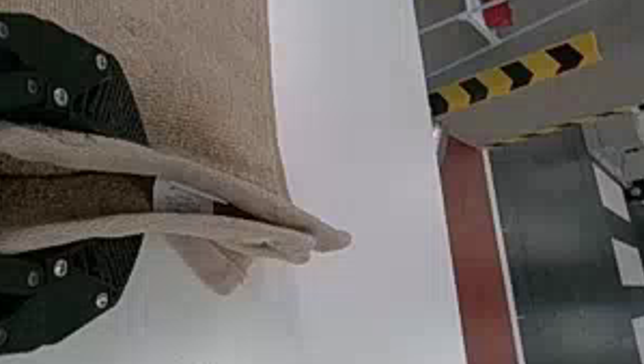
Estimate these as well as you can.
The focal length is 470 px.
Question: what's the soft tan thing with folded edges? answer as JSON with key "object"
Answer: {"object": "towel"}

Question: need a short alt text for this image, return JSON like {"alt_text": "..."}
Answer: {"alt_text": "Two black gripper fingers around a folded tan towel over a white table, with a workshop floor in the background"}

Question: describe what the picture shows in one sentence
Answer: A wrist-camera view of a black two-finger gripper at a folded beige towel on a white surface, with a grey and red floor area and yellow-black hazard striping off to the right.

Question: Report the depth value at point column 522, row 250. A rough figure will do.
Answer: about 11 ft

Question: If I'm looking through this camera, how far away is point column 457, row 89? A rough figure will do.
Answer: about 7 ft

